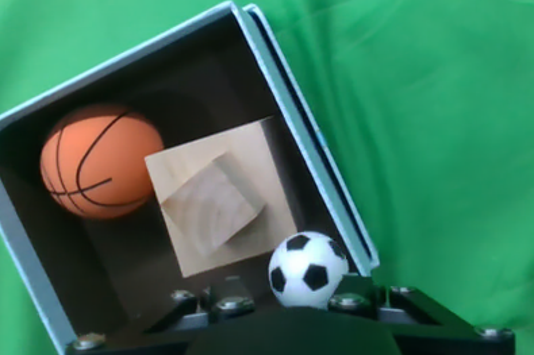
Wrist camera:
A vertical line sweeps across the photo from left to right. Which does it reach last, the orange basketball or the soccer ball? The soccer ball
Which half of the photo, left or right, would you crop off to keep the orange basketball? Right
